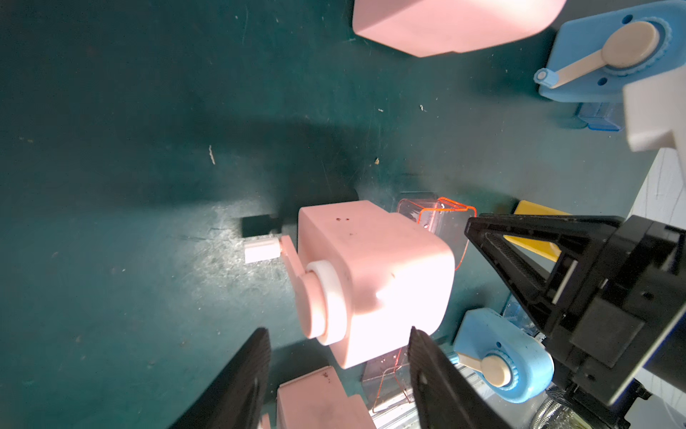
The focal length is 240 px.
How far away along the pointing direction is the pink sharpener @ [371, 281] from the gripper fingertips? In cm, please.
About 1.3cm.
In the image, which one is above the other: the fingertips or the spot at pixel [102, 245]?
The spot at pixel [102, 245].
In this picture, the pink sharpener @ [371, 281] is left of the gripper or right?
Right.
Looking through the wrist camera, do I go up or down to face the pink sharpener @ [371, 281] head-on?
Up.
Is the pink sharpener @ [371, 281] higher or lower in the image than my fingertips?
Higher.
